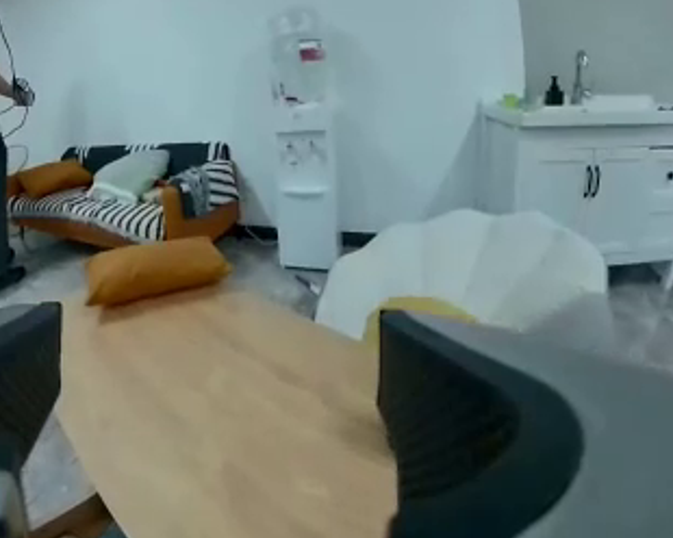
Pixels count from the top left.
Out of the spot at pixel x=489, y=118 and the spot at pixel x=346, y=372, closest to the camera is the spot at pixel x=346, y=372.
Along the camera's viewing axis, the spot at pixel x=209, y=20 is 1.39 meters out.
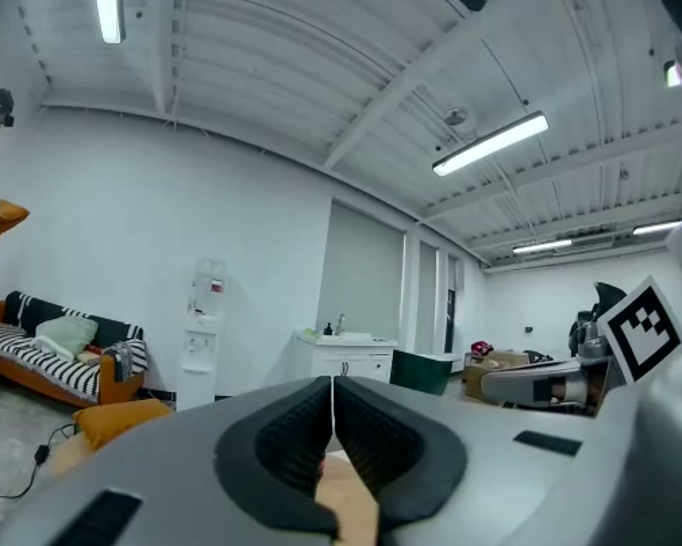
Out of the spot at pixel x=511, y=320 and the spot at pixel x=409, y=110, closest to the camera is the spot at pixel x=409, y=110.
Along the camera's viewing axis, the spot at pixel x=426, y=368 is 2.07 meters out.
